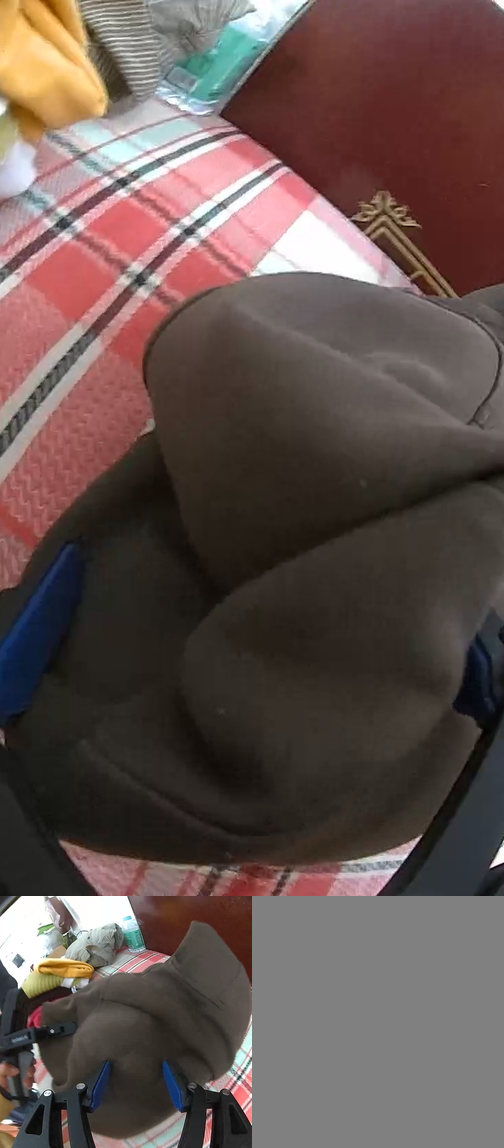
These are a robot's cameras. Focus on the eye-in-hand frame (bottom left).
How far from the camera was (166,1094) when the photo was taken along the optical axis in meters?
0.100

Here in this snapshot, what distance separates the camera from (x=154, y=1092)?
0.101 meters

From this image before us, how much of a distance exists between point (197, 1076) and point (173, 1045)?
44 mm

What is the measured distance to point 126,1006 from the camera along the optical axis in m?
0.125

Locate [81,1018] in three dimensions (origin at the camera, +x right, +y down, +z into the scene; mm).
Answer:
(-55, -5, 141)

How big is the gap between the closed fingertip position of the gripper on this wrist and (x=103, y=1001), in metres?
0.081

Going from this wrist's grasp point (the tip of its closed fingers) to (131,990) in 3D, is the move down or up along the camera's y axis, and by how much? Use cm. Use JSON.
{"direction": "up", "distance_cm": 8.0}

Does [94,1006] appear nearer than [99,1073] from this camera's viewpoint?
No

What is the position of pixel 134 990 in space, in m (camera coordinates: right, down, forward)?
(0.009, -0.033, 0.123)

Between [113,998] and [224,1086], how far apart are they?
220mm

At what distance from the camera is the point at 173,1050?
0.111 metres

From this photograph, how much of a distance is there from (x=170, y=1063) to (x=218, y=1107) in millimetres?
57

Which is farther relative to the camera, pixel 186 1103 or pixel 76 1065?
pixel 76 1065

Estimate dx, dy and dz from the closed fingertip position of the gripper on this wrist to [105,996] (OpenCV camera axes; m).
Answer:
(-0.036, -0.077, 0.010)

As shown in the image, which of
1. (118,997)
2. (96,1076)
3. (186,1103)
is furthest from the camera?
(118,997)

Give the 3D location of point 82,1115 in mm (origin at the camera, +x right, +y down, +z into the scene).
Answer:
(-25, 50, 47)

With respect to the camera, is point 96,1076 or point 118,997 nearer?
point 96,1076

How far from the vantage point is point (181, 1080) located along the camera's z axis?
0.238ft

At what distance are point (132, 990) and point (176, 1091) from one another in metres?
0.102

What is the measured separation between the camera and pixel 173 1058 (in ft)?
0.356

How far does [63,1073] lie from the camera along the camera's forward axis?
131mm

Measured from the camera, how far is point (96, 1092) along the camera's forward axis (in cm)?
7.0

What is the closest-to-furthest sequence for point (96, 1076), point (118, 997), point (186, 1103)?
point (186, 1103) → point (96, 1076) → point (118, 997)

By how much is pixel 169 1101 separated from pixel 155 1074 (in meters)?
0.036

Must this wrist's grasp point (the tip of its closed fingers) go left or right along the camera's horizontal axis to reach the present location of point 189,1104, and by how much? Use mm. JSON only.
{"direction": "right", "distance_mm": 26}

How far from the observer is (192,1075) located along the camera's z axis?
0.323 ft

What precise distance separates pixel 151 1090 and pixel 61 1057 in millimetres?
118
